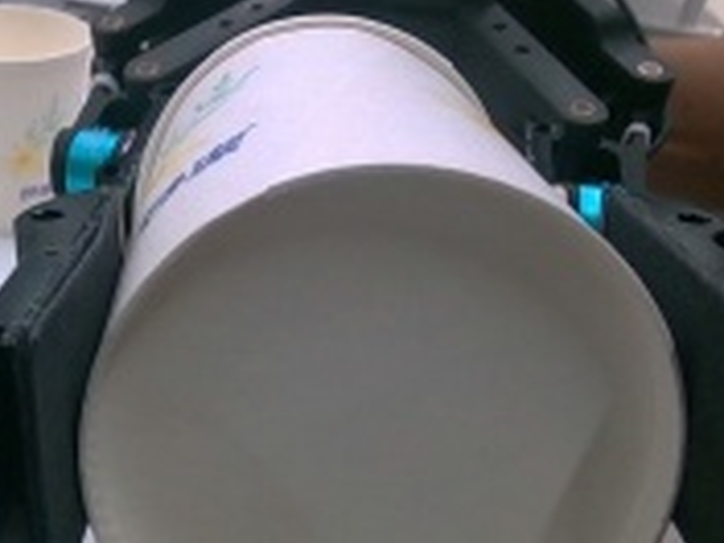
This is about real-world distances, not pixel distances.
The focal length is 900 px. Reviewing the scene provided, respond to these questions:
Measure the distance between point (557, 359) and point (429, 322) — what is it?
0.037 feet

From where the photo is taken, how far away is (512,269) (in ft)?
0.248

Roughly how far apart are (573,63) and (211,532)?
149mm

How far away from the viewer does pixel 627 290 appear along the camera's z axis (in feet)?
0.250

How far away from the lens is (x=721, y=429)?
80mm

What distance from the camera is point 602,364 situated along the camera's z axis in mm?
77

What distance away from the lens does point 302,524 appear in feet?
0.267

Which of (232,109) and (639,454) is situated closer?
(639,454)

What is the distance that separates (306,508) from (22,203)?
31.2 centimetres

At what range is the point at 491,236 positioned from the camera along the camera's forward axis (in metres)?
0.075

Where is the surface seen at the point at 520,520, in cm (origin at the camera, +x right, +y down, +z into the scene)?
(1.4, 2.2, 8.2)

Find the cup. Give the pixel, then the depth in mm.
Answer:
(376, 433), 79 mm

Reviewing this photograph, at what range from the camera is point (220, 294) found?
74 millimetres

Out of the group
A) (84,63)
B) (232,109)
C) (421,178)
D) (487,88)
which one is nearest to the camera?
(421,178)

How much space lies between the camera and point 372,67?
0.362 feet

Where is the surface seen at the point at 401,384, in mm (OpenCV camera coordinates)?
(3, 10, 78)

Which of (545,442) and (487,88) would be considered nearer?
(545,442)

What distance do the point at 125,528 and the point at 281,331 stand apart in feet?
0.077
